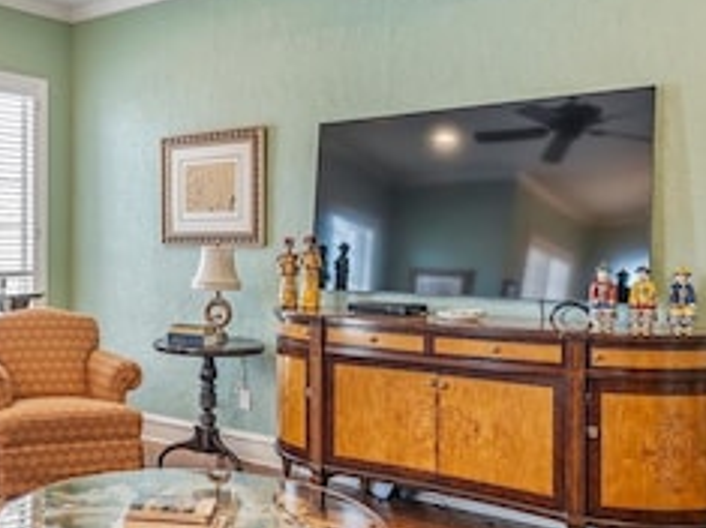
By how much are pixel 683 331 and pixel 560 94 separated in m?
1.18

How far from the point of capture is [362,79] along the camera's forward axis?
16.0 feet

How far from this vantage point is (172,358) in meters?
5.51

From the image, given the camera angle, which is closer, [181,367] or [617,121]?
[617,121]

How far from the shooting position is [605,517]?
3.76 meters

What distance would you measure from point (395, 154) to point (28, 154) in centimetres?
255

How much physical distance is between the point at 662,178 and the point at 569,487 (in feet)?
4.49

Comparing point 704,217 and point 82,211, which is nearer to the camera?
point 704,217

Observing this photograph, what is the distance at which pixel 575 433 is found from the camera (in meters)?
3.78

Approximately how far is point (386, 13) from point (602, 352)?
2087mm

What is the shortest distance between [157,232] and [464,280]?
2.08 metres

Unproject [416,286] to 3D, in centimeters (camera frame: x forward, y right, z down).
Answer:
(460, 27, 11)

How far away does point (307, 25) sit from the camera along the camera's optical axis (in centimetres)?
504

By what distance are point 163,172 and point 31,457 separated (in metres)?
2.24

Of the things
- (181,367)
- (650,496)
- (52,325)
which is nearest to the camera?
(650,496)

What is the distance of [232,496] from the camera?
281 cm

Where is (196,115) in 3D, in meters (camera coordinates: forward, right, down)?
(5.43, -0.97, -0.92)

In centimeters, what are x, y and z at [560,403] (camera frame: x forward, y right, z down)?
(383, 76, 55)

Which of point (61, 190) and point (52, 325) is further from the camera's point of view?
point (61, 190)

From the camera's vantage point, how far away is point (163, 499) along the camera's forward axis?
8.93 ft

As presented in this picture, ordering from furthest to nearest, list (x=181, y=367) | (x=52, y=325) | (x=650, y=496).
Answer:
(x=181, y=367), (x=52, y=325), (x=650, y=496)

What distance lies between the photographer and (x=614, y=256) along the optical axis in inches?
165

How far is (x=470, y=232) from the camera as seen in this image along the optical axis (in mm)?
4457
